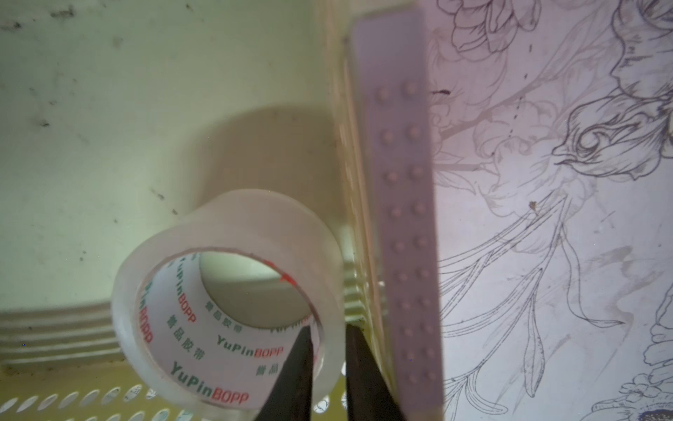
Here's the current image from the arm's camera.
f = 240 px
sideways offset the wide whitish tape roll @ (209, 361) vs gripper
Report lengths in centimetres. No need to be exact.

6 cm left, approximately.

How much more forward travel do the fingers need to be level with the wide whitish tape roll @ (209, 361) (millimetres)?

14 mm or so.

